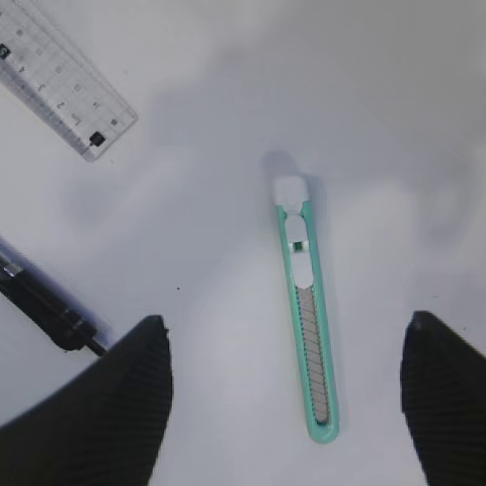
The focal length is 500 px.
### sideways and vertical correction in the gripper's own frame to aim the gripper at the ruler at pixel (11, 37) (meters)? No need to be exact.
0.11 meters left and 0.06 meters up

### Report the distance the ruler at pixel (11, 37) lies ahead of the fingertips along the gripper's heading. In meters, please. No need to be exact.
0.13 meters

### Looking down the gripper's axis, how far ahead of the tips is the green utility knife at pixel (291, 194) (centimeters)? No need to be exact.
10 centimeters

